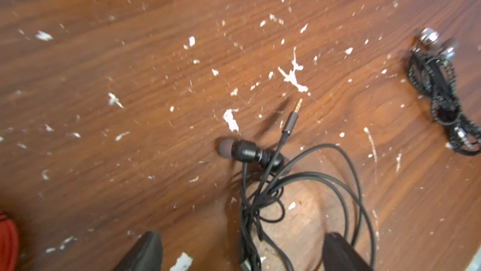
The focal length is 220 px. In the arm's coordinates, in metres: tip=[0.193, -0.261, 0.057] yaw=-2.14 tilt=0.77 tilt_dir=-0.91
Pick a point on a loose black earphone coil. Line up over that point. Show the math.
Loose black earphone coil: at (248, 151)
Going straight down, the gripper lands at: (227, 219)
Error right in the image ≈ 0.008 m
Error up in the image ≈ 0.036 m
Image right, in the arm's axes = (cos(yaw), sin(yaw)) = (cos(-2.14), sin(-2.14)) = (-0.539, -0.842)
Image up, in the arm's axes = (-sin(yaw), cos(yaw)) = (0.842, -0.539)
Move = error right * image right + error up * image up = 0.008 * (-0.539, -0.842) + 0.036 * (0.842, -0.539) = (0.026, -0.026) m
Goal = tip + move = (0.193, -0.261) + (0.026, -0.026) = (0.219, -0.287) m
Distance to move = sqrt(0.026^2 + (-0.026)^2) = 0.037 m
Already lined up (within 0.02 m)? 0.037 >= 0.02, so no
